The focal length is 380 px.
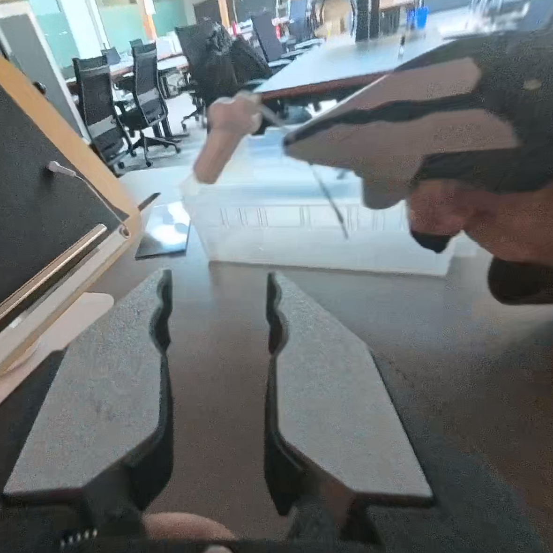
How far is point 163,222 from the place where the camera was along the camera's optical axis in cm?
59.5

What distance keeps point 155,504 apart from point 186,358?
5.13 inches

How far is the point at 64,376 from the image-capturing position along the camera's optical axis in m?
0.08

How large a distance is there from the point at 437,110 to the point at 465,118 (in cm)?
1.7

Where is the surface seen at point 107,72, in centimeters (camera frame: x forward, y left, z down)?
(259.0, 119.7, -140.4)

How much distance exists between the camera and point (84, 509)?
0.182 ft

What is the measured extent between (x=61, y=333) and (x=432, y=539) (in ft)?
1.34

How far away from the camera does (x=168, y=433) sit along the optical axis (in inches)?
2.81

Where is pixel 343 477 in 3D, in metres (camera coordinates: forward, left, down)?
(0.065, -0.011, 0.035)

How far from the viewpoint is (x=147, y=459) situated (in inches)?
2.52

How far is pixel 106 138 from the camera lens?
8.870 ft

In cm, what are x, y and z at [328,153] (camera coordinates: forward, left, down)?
(19.8, -2.3, -6.0)

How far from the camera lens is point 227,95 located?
2.04 metres

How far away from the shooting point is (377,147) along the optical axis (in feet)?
0.63

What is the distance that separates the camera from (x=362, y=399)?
82mm
